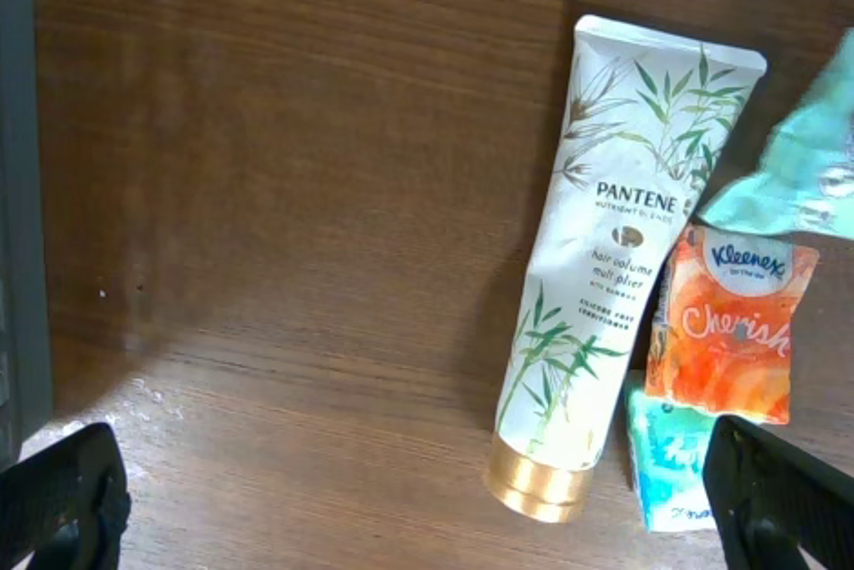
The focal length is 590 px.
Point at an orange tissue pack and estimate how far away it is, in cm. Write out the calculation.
Position in the image: (738, 275)
Opposite edges: (714, 411), (746, 236)
Size in pixels = √((746 − 714)² + (411 − 236)²) = 178 px
Actual size ≈ 7.2 cm
Depth = focal length × actual size / size in pixels = 590 × 7.2 / 178 = 23.9 cm
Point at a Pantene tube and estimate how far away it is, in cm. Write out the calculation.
Position in the image: (661, 86)
Opposite edges: (567, 520), (673, 34)
Size in pixels = √((673 − 567)² + (520 − 34)²) = 497 px
Actual size ≈ 21.3 cm
Depth = focal length × actual size / size in pixels = 590 × 21.3 / 497 = 25.3 cm
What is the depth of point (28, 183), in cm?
29.0
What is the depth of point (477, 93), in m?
0.264
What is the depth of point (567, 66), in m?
0.256
